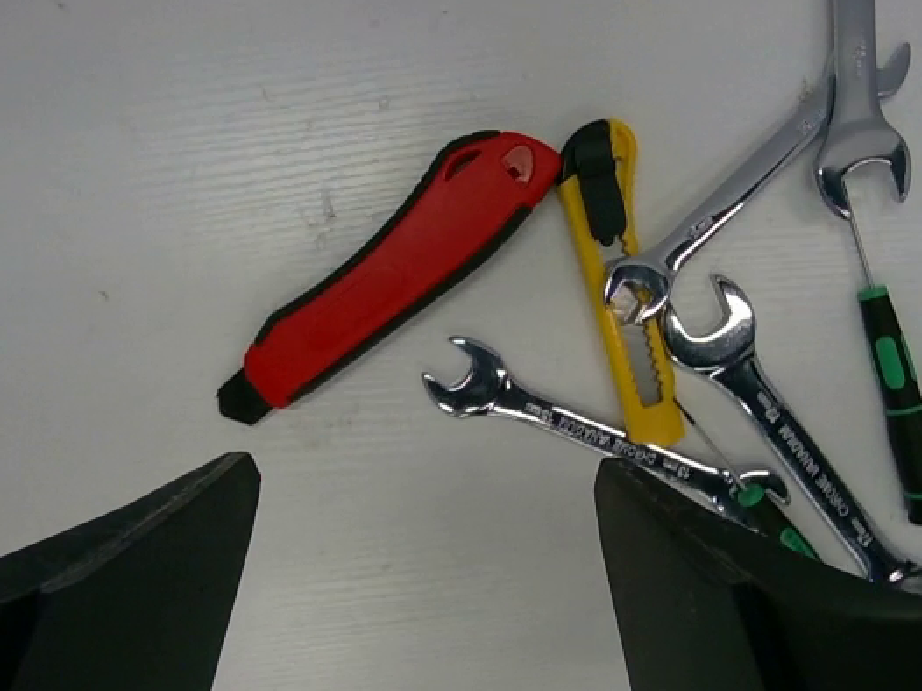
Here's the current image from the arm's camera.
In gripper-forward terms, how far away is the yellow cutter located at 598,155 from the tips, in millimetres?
146 millimetres
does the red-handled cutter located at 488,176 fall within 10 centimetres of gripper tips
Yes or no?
no
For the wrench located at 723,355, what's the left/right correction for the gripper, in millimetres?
113 millimetres to the right
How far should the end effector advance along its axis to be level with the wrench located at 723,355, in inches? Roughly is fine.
4 inches
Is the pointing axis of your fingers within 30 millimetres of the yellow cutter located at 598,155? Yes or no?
no
